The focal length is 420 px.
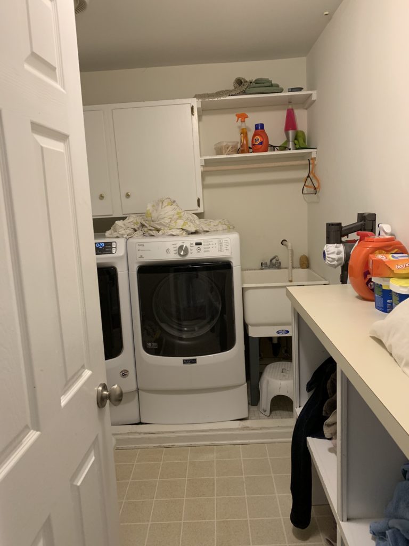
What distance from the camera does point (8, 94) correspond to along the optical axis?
687mm

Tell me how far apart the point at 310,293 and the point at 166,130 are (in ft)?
5.70

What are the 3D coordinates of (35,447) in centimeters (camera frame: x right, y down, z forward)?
(-30, 30, 73)

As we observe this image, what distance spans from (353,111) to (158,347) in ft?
5.41

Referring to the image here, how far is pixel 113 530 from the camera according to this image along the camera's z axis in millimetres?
1166

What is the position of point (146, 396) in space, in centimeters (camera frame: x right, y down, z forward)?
(-36, 77, 259)

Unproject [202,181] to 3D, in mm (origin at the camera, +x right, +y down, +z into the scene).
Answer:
(-14, -689, 3141)

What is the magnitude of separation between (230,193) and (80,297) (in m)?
2.32

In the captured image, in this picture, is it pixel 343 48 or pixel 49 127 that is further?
pixel 343 48

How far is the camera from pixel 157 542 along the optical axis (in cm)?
172

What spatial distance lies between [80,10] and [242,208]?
1.67 meters

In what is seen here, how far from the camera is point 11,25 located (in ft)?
2.33

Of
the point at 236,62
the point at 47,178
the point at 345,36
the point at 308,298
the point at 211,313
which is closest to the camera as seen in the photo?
the point at 47,178

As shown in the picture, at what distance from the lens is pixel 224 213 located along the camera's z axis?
10.5 feet

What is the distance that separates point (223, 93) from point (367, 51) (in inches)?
45.8

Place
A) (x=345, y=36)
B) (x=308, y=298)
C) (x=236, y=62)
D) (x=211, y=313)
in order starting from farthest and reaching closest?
(x=236, y=62)
(x=211, y=313)
(x=345, y=36)
(x=308, y=298)

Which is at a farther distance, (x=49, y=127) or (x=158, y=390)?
(x=158, y=390)

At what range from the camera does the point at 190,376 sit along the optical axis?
2.50 metres

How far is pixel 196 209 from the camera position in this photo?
9.52 ft

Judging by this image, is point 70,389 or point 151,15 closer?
point 70,389

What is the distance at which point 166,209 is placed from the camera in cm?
259

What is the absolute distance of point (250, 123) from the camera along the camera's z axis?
3.08m

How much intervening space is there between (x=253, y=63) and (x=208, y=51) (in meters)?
0.41
